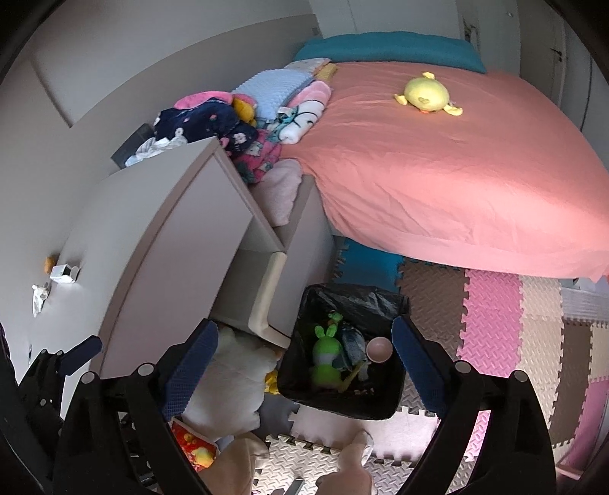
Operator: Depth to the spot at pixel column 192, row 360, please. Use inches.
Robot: 3.2 inches
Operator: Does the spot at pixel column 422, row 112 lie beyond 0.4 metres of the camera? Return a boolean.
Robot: True
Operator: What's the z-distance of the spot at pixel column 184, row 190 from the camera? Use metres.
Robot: 0.255 metres
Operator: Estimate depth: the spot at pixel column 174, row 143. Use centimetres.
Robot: 44.6 centimetres
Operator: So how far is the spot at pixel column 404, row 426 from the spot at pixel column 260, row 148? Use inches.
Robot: 35.7 inches
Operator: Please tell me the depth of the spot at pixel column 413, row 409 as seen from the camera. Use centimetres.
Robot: 54.5 centimetres
